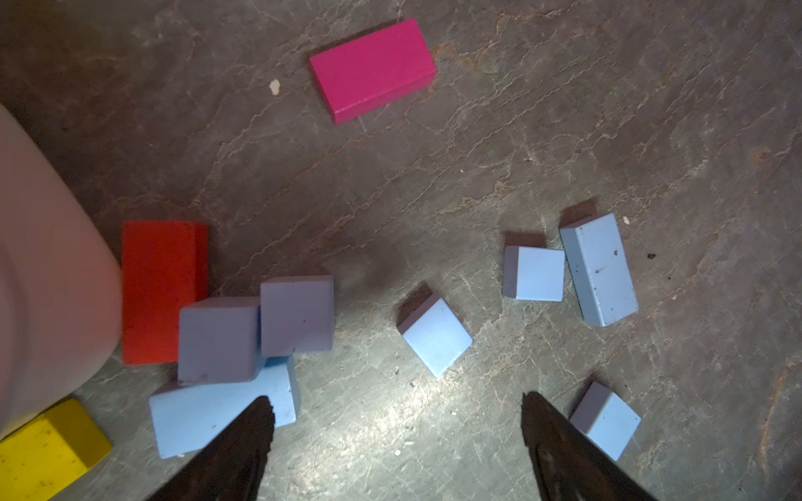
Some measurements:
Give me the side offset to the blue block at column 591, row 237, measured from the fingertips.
My estimate is 11.6 centimetres to the right.

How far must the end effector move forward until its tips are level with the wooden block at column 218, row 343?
Approximately 2.6 centimetres.

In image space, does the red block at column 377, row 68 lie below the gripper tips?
No.

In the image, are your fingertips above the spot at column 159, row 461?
Yes.

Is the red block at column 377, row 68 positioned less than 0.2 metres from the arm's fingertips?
yes

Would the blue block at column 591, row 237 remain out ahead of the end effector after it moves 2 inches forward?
yes

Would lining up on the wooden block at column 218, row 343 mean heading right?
no

